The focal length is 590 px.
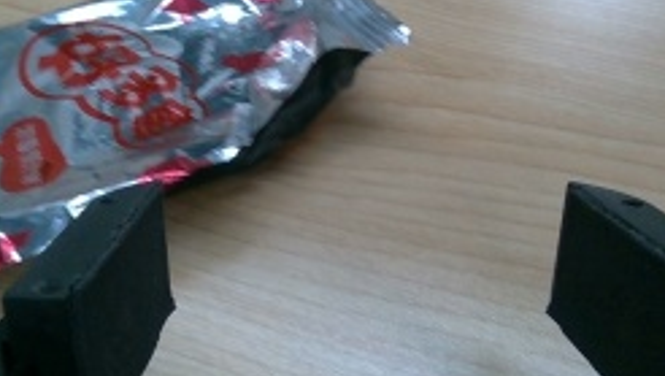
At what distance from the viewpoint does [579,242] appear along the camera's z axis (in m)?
0.093

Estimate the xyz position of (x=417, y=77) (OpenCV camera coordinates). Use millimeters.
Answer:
(26, -33, 179)

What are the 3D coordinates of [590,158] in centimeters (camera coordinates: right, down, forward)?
(6.9, -0.8, 15.9)

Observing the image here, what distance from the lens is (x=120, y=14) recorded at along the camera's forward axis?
0.598 feet

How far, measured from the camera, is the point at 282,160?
0.161 metres

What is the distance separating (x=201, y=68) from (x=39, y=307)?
0.114 metres

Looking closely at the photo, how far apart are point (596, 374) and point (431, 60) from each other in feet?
0.329

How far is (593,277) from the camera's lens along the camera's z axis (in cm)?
8.9

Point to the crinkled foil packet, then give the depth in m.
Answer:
[74, 147], 0.145 m

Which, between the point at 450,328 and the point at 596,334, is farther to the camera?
the point at 450,328

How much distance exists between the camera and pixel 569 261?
0.096 meters

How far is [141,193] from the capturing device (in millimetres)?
90

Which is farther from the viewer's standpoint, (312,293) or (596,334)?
(312,293)

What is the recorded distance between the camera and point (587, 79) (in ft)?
0.579

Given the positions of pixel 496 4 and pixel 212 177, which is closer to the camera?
pixel 212 177

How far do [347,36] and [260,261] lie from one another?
62 mm

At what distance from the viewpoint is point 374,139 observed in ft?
0.540
